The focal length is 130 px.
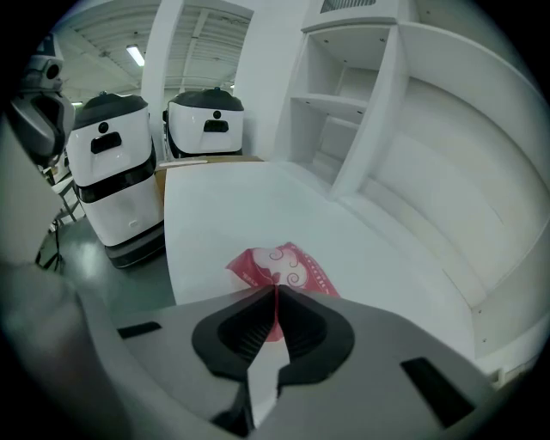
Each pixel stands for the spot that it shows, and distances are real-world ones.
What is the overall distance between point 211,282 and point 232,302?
2.71 inches

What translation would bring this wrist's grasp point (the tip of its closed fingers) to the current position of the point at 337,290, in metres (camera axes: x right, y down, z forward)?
(0.087, 0.038, 0.042)

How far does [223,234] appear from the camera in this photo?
178 mm

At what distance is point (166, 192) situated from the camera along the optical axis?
0.708 feet

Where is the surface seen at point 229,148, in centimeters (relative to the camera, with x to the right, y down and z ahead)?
(-33.8, -53.4, 85.7)

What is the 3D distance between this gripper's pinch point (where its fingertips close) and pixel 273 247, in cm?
7.7

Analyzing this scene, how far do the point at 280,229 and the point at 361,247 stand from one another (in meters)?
0.164

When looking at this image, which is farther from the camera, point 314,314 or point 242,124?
point 242,124

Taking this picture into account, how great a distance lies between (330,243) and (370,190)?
0.371 metres

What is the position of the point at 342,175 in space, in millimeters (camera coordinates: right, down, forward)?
(167, -113, 295)

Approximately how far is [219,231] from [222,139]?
34.67 inches

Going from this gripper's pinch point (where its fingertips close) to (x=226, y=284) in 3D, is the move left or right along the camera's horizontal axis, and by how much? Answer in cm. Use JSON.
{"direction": "left", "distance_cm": 4.6}

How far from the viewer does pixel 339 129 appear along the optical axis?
1.473 ft

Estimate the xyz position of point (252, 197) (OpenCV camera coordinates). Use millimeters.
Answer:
(-49, -49, 266)

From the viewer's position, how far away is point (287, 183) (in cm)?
35.8

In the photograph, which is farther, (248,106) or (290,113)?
(248,106)

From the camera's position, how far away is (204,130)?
2.169 ft

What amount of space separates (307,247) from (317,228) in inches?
2.28

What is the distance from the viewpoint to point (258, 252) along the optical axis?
0.138 m

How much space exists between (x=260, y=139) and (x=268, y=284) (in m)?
1.039

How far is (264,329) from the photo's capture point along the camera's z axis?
80mm

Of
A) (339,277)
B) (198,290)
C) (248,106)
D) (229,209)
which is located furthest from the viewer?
(248,106)

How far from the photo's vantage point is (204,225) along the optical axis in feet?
0.592

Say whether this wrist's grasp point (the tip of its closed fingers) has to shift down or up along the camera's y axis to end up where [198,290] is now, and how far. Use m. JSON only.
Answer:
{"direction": "down", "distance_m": 0.020}

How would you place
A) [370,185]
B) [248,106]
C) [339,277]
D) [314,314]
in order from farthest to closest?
[248,106] > [370,185] > [339,277] > [314,314]

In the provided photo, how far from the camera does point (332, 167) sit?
0.526 meters

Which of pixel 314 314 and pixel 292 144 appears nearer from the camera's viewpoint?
pixel 314 314
